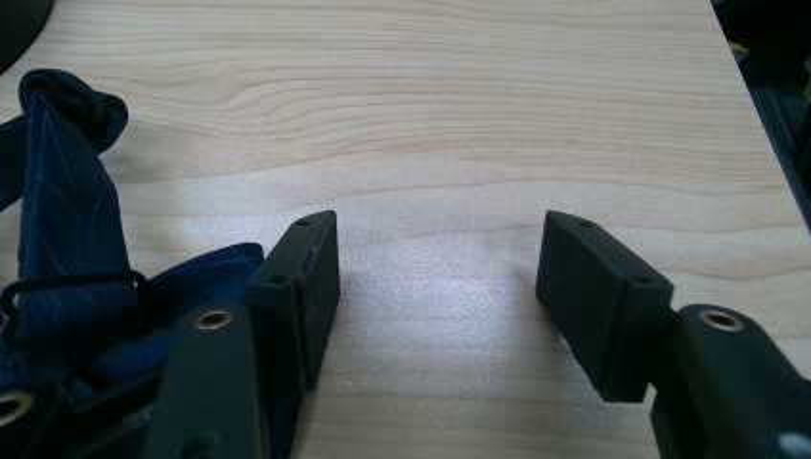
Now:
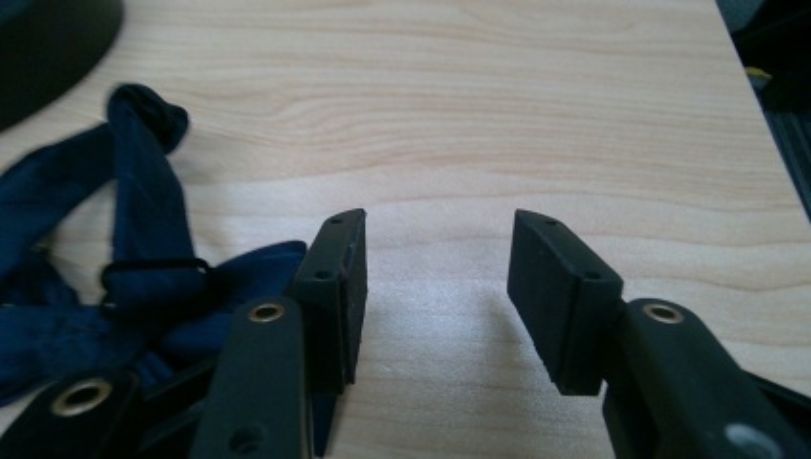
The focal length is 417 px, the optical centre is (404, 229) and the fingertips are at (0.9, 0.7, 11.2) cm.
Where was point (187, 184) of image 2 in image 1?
[126, 183]
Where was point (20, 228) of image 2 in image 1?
out of view
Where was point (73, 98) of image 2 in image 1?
out of view
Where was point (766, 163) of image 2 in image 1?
[751, 142]
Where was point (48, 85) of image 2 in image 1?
out of view
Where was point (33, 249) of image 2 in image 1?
out of view
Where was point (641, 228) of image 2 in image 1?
[622, 216]
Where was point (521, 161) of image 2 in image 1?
[493, 146]
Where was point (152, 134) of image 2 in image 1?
[75, 128]
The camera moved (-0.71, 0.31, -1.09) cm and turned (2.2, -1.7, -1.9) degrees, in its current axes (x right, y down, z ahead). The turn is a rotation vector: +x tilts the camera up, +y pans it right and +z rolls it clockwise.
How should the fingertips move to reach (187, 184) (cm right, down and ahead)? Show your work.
Same point in image 1: (126, 183)
Lens distortion: small
With the camera's turn undone = (126, 183) rotated by (-2.2, 1.7, 1.9) degrees = (146, 191)
Disparity in x = 146 - 187 = -41 px
Pixels from centre = 146 - 404 = -258 px
Depth = (focal length * move right - pixels from centre * move ahead) / disparity = (417 * (-0.71) - (-258) * (-1.09)) / (-41) = (-296.07 - 281.22) / (-41) = -577.29 / (-41) = 14.1 cm
Right of the camera = (x - centre x) * depth / focal length = (187 - 404) * 14.1 / 417 = -7.3 cm
Down from the camera = (y - centre y) * depth / focal length = (184 - 229) * 14.1 / 417 = -1.5 cm
Offset = (right, down, depth) - fingertips = (-7.3, -1.5, 14.1) - (0.9, 0.7, 11.2) = (-8.2, -2.2, 2.9) cm
Would closing now pinch that exact spot? no
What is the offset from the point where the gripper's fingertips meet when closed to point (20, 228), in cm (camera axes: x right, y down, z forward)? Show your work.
Same point in image 1: out of view, so can't triangulate
Depth ≈ 11.9 cm
Right of the camera = (x - centre x) * depth / focal length = (20 - 404) * 11.9 / 417 = -11.0 cm
Down from the camera = (y - centre y) * depth / focal length = (228 - 229) * 11.9 / 417 = 0.0 cm
Offset = (right, down, depth) - fingertips = (-11.0, 0.0, 11.9) - (0.9, 0.7, 11.2) = (-11.9, -0.7, 0.7) cm
Would closing now pinch that exact spot? no
